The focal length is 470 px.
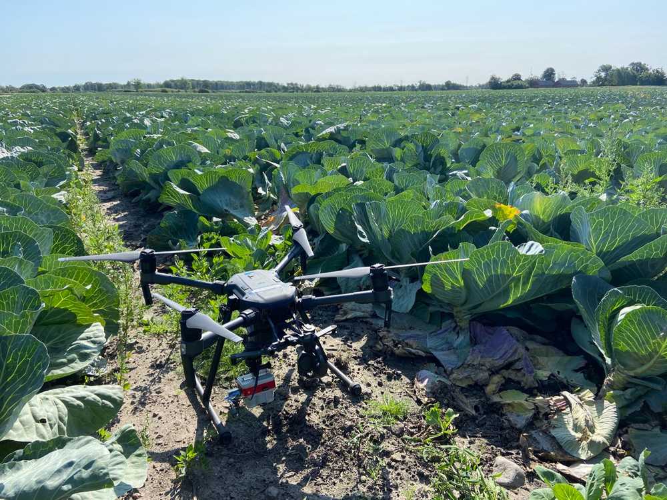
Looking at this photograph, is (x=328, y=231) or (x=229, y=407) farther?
(x=328, y=231)

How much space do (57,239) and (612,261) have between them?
3.50 metres

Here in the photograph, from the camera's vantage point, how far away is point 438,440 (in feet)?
7.50

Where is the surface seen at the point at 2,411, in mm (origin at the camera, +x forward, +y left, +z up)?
(1678, 1180, -574)

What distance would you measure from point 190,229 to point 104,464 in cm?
348

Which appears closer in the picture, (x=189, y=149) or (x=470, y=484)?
(x=470, y=484)

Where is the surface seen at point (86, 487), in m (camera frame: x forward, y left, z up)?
(1.29, 0.68, -0.65)

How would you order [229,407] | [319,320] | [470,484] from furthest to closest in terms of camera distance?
1. [319,320]
2. [229,407]
3. [470,484]

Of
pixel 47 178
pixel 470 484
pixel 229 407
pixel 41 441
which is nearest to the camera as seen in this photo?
pixel 41 441

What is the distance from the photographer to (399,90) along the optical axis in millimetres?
63531

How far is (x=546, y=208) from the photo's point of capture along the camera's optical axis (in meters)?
3.27

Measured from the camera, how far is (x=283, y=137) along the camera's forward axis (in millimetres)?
7570

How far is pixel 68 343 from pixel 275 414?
42.3 inches

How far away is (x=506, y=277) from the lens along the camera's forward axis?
2.57 meters

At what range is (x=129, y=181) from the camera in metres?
6.69

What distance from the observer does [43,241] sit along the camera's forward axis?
279 centimetres

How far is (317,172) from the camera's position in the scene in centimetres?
449

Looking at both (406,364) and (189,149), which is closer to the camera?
(406,364)

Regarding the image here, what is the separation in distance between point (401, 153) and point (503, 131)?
3.46 m

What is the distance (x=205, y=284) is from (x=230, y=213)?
276cm

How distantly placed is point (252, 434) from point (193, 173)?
3.26 m

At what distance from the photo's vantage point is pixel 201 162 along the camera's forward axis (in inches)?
236

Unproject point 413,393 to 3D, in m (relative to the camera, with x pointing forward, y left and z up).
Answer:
(2.61, -0.44, -0.79)
